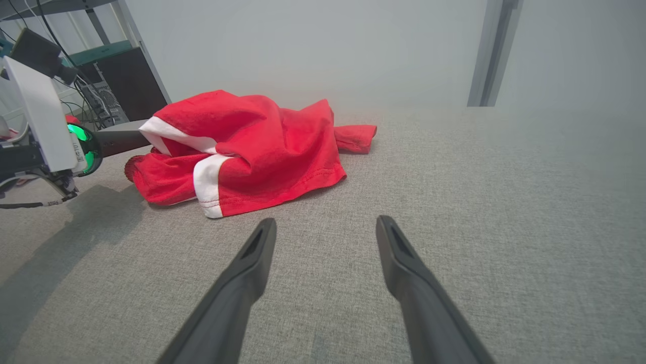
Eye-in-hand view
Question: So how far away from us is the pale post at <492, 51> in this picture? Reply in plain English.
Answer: The z-distance from the camera to the pale post at <492, 51> is 55.1 centimetres.

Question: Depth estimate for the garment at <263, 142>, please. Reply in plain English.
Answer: The estimated depth of the garment at <263, 142> from the camera is 22.2 centimetres.

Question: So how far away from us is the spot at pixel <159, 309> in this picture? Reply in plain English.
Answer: The depth of the spot at pixel <159, 309> is 17.7 centimetres.

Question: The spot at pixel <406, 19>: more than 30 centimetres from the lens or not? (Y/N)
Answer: Y

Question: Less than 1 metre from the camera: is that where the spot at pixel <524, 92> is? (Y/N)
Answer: Y

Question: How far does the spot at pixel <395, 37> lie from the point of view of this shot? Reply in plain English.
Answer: The spot at pixel <395, 37> has a depth from the camera of 58.1 centimetres.

